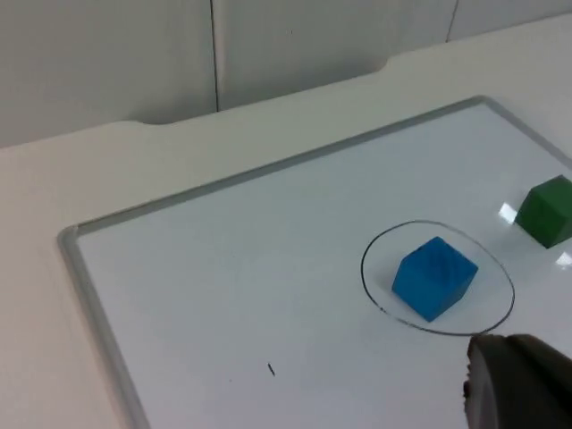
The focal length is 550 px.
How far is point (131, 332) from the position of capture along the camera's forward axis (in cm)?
48.2

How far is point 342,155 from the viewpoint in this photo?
66.4cm

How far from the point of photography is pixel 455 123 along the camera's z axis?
72.1 cm

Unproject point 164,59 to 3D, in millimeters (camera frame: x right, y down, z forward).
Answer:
(-156, -205, 685)

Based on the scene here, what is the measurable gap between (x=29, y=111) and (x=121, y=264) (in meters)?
0.250

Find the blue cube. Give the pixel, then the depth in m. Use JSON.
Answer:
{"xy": [433, 278], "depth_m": 0.476}

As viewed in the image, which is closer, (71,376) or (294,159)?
(71,376)

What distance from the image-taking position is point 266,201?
1.976 feet

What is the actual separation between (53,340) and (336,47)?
55.4 centimetres

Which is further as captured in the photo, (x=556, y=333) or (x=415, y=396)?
(x=556, y=333)

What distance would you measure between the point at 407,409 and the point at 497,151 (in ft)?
1.235

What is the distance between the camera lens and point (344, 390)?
1.491ft

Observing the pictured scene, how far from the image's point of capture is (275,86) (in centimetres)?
79.7

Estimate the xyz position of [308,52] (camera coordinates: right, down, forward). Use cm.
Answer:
(2.8, -24.4, 78.3)

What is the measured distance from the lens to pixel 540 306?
0.522m

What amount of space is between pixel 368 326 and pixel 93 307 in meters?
0.250

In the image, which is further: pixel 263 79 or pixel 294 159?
pixel 263 79

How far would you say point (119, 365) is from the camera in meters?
0.461
